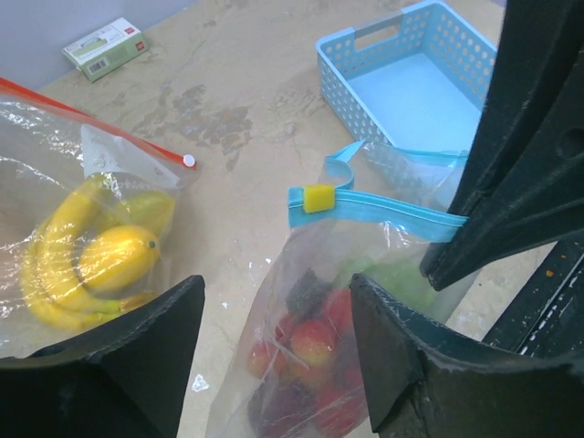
Where does the bag seen at [89, 192] sit, left or right, with respect to the gripper? Answer: Left.
Distance from the jaw tips to the bag seen at [89, 192] along the approach axis? Answer: 16.8 cm.
